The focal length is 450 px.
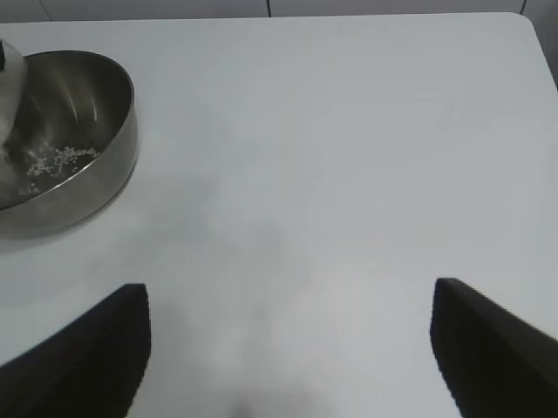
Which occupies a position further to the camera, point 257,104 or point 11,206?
point 257,104

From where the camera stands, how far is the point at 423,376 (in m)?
0.298

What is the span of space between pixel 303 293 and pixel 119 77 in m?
0.263

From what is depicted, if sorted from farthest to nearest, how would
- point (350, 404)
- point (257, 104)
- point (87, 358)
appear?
point (257, 104)
point (350, 404)
point (87, 358)

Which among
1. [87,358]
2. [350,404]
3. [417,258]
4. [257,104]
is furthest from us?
[257,104]

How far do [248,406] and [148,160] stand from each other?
253 millimetres

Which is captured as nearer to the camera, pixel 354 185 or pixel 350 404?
pixel 350 404

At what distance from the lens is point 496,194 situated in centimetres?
40.1

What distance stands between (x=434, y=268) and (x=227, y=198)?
18.6 cm

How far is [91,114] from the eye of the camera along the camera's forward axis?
1.507 feet

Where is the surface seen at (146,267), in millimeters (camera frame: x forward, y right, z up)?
(359, -108, -55)

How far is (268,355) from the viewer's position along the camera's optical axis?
0.309 metres

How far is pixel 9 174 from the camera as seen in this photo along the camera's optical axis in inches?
16.84

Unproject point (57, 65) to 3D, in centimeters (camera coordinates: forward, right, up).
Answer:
(44.7, -22.2, 13.2)

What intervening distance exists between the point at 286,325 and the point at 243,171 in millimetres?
163

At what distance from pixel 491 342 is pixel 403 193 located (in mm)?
321

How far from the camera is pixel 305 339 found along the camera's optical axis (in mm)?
316

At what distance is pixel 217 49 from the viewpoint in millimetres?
575

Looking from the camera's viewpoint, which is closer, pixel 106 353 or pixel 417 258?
pixel 106 353

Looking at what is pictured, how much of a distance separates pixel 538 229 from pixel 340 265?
0.555 ft

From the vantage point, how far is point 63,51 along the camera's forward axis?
44.1 centimetres

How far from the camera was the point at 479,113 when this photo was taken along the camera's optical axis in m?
0.476

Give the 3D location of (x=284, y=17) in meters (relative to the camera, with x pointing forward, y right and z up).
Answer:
(0.625, 0.004, 0.253)
